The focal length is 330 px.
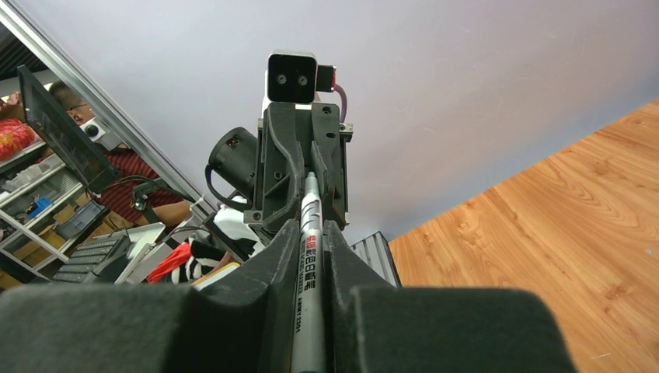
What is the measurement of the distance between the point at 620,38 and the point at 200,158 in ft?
2.909

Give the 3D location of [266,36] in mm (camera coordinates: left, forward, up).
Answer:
(111, 619, 275)

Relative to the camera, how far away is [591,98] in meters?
0.704

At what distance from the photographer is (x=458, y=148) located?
745 millimetres

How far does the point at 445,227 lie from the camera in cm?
73.1

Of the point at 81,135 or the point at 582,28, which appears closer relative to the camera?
the point at 81,135

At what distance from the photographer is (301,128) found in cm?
24.7

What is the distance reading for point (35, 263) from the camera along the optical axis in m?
2.665

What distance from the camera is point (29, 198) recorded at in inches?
111.86

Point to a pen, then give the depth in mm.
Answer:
(308, 265), 114 mm

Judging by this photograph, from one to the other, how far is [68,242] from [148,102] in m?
2.890

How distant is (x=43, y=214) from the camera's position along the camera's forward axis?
2.799 metres

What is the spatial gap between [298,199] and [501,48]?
2.134ft

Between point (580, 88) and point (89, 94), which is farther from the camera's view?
point (580, 88)

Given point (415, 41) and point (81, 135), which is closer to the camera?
point (81, 135)

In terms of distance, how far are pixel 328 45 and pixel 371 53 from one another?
0.085 m

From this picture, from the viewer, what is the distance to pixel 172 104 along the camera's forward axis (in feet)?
2.195

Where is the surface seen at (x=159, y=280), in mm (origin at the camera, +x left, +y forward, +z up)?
(431, 858, -249)
